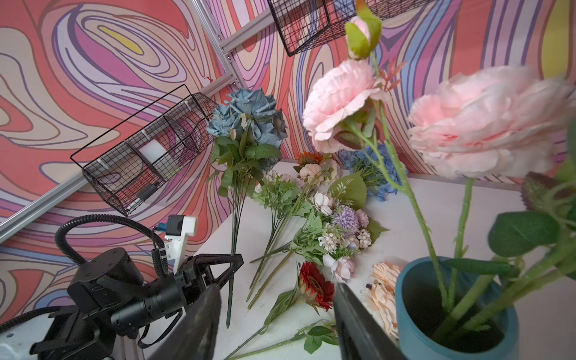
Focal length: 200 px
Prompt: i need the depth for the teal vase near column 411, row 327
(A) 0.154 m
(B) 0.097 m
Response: A

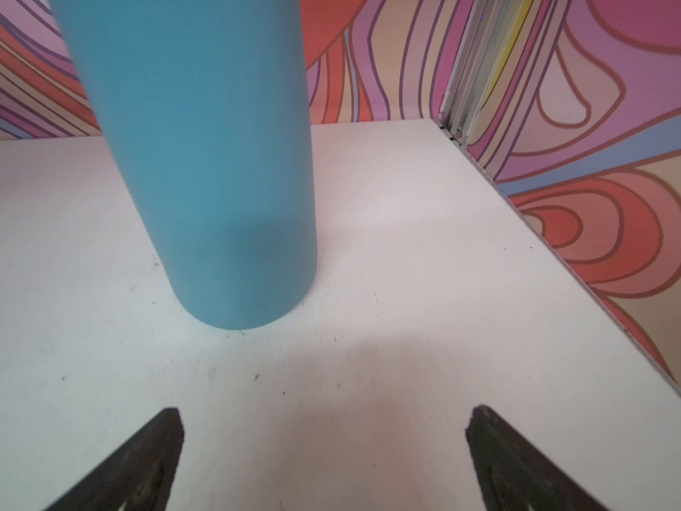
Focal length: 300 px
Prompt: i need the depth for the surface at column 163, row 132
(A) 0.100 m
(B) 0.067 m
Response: A

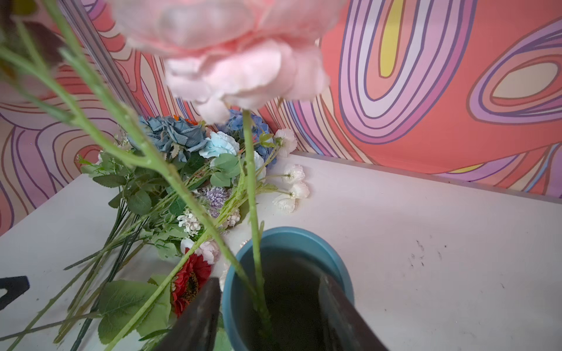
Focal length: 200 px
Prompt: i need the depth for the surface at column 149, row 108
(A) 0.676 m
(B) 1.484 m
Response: A

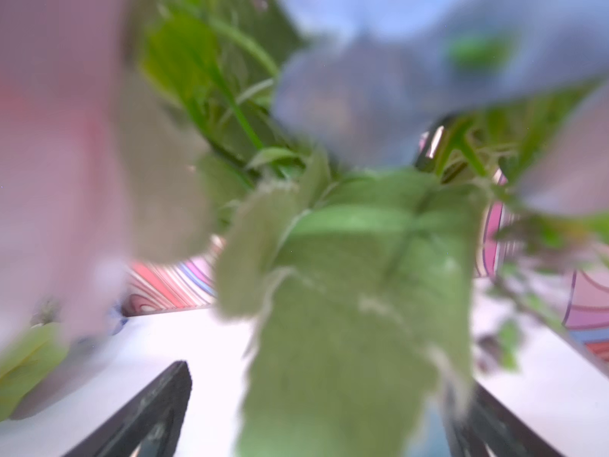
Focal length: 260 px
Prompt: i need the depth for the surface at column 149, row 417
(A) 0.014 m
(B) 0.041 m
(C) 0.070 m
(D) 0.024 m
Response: C

